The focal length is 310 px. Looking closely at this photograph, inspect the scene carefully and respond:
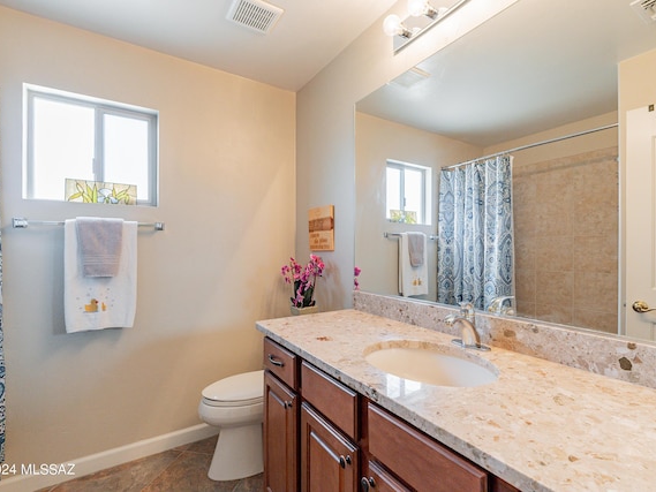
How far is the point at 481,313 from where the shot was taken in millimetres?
1140

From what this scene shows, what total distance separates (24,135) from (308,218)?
5.23 feet

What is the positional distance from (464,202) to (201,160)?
1686 millimetres

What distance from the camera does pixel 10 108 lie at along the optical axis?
1659 millimetres

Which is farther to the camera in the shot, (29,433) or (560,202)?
(29,433)

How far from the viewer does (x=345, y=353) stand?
3.46 feet

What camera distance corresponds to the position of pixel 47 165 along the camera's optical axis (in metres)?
1.82

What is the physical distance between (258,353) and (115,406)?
858 mm

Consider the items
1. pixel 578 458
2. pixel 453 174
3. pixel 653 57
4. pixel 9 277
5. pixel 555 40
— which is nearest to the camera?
pixel 578 458

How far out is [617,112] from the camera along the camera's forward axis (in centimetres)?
84

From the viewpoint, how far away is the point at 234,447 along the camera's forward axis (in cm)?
173

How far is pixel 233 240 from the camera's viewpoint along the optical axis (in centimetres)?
223

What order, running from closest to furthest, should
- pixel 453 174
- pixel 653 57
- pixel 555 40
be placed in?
pixel 653 57 → pixel 555 40 → pixel 453 174

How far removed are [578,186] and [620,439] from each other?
2.31 feet

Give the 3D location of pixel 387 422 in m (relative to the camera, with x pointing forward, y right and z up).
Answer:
(0.74, 0.15, -0.43)

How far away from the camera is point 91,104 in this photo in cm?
193

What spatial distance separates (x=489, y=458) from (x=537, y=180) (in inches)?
35.2

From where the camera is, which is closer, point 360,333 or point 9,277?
point 360,333

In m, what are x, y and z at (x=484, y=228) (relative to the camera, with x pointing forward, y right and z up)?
(1.20, 0.62, 0.07)

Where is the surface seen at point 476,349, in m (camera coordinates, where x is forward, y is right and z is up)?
(1.04, 0.51, -0.36)

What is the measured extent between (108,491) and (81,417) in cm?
42

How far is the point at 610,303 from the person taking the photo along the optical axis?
33.2 inches

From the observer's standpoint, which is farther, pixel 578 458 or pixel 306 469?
pixel 306 469
